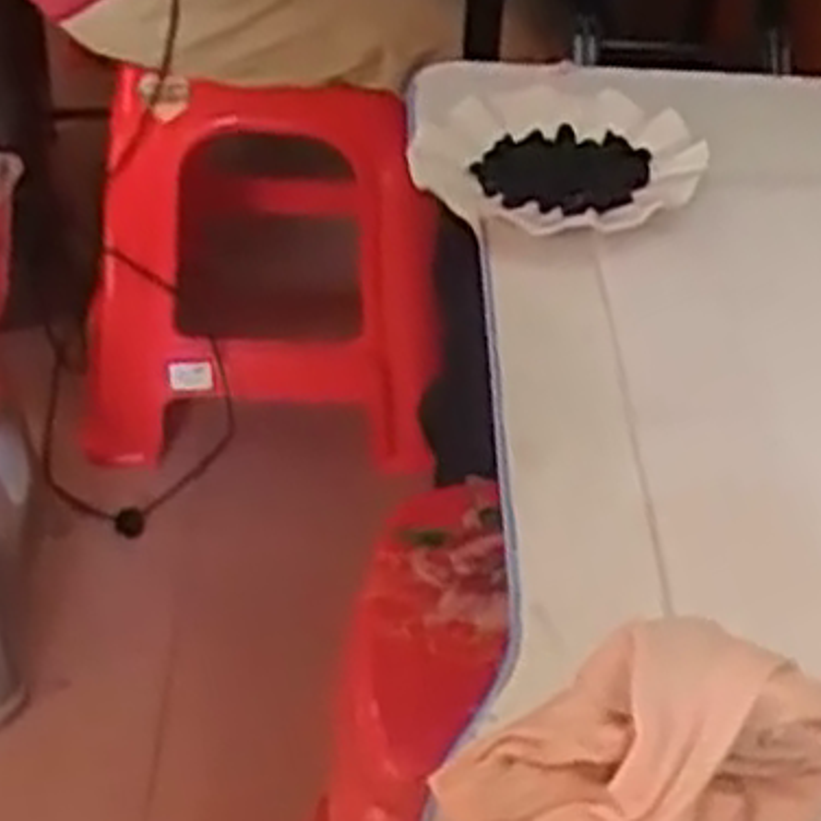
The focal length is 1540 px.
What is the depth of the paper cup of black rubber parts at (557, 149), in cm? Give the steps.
Opposite edges: (406, 155), (709, 155)
True size ≈ 19.1 cm
Apparent size = 709 − 406 = 303 px
Depth = focal length × true size ÷ apparent size = 1540 × 19.1 ÷ 303 = 97.1 cm
